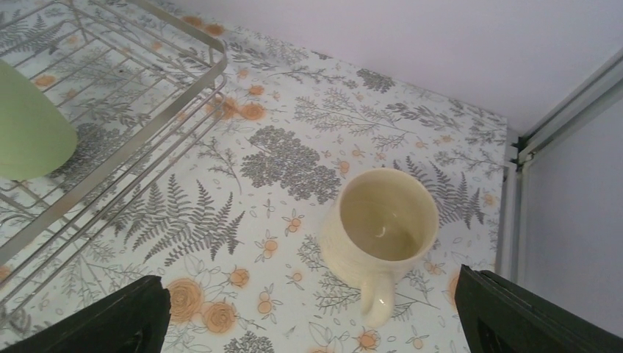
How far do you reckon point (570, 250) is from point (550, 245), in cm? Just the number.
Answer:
2.9
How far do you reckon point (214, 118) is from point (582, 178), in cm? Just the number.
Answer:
43.9
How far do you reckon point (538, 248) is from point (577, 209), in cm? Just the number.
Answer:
6.4
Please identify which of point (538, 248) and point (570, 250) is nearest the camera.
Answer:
point (570, 250)
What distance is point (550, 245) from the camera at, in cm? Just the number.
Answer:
35.5
